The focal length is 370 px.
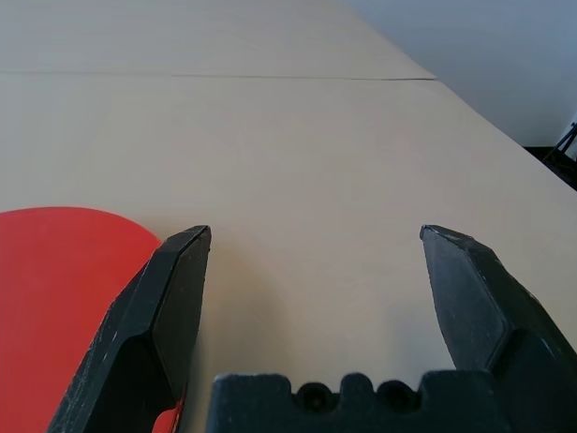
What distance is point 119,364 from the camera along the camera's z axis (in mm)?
67

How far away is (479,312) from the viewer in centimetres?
8.7

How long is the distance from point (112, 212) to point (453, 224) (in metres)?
0.198

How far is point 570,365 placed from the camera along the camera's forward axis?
2.67 inches

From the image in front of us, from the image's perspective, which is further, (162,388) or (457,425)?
(162,388)

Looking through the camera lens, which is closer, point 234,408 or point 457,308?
point 234,408

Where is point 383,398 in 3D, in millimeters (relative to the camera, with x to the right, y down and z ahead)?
(16, 30, 60)

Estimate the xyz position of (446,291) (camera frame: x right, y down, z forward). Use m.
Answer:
(0.046, 0.021, 0.106)

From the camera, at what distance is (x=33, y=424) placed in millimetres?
115

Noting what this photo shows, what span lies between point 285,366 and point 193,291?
2.41 inches

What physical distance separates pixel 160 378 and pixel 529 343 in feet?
0.254

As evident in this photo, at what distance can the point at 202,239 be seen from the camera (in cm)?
11.3

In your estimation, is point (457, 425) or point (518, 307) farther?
point (518, 307)

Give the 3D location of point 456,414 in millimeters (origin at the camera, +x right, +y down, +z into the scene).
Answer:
(26, 31, 57)

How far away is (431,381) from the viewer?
62 millimetres

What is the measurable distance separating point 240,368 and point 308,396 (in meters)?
0.086

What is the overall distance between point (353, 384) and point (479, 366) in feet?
0.136

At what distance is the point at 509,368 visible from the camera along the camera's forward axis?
79 millimetres

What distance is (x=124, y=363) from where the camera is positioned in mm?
68

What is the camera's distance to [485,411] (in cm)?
5.7
